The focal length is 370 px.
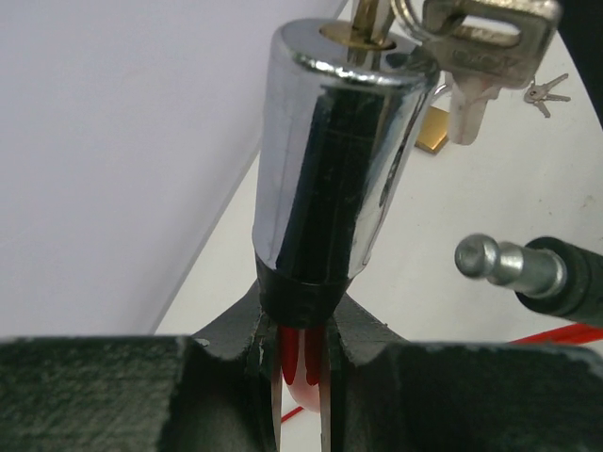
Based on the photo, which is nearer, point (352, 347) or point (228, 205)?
point (352, 347)

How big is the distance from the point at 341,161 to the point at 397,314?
1.186 feet

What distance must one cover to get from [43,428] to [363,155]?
2.11 inches

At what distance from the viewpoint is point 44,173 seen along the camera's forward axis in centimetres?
45.1

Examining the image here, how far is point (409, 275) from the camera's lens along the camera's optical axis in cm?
40.7

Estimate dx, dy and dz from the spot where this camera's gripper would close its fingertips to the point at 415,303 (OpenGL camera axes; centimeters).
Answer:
(12.0, -6.0, -24.1)

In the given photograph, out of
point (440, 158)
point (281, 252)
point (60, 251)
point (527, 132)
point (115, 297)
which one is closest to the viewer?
point (281, 252)

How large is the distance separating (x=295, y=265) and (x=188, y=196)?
0.55 metres

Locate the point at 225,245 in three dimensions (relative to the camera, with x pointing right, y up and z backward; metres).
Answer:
(-0.121, -0.025, -0.587)

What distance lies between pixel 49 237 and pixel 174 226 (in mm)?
174

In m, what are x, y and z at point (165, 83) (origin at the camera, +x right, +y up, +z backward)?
(-0.194, 0.208, -0.521)

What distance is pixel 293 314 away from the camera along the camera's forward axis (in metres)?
0.09

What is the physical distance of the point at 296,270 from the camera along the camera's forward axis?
0.268 feet

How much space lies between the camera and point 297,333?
98 mm

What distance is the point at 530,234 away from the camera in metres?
0.36

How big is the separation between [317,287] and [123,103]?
0.51 meters

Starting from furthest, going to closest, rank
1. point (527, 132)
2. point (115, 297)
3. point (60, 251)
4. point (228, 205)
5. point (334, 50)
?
point (228, 205)
point (115, 297)
point (60, 251)
point (527, 132)
point (334, 50)

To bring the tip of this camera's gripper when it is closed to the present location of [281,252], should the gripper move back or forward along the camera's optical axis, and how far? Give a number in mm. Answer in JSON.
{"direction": "back", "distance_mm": 69}

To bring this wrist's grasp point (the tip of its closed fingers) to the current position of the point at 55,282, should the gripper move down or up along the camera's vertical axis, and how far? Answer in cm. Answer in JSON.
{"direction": "down", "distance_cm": 5.3}

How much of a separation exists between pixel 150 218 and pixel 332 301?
0.53 m

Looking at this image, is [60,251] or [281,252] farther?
[60,251]

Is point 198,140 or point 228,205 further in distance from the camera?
point 228,205

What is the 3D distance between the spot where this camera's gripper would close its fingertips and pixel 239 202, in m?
0.48

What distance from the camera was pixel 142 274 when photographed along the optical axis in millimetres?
582

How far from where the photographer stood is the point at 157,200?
564 millimetres

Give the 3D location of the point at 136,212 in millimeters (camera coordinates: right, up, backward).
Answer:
(-246, 26, -546)

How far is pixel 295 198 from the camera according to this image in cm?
7.1
